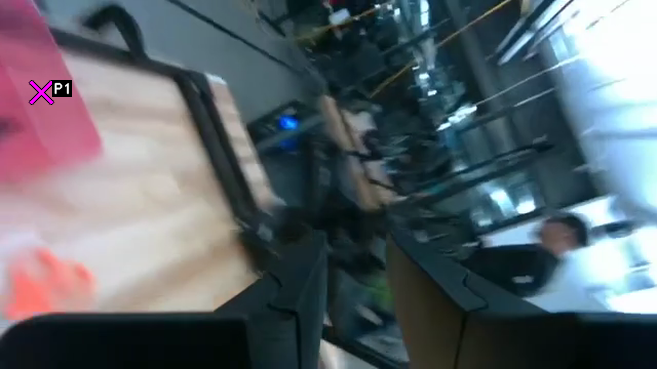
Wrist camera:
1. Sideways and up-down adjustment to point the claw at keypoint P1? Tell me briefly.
I'd say 333 mm to the left and 30 mm up.
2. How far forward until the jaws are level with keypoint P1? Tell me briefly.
I'd say 282 mm.
